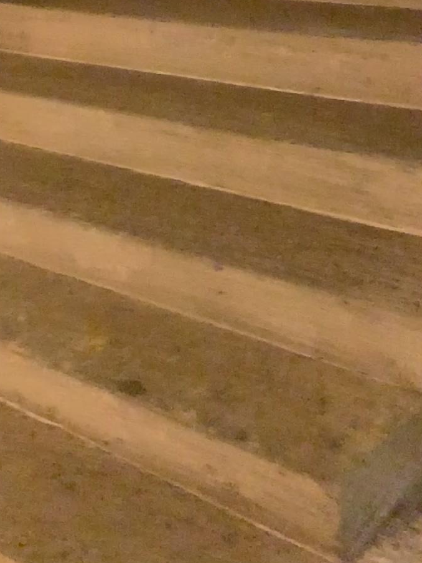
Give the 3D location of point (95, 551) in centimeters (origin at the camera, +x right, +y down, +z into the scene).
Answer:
(-20, 47, 181)

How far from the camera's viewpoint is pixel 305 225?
2.15m

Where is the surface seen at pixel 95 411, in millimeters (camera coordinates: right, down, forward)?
(-228, 254, 2003)

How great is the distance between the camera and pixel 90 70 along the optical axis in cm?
282

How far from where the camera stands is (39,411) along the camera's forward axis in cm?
216

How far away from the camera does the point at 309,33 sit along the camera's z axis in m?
2.56

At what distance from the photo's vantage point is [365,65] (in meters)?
2.29

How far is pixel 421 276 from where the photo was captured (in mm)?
1922

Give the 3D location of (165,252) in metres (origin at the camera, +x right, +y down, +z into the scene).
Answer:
(-0.10, -0.06, 2.16)

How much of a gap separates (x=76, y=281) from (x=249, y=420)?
0.70 m

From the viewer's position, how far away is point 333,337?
192 cm

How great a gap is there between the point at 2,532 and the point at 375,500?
0.68 metres

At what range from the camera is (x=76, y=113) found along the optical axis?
2.62m

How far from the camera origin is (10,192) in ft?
8.24
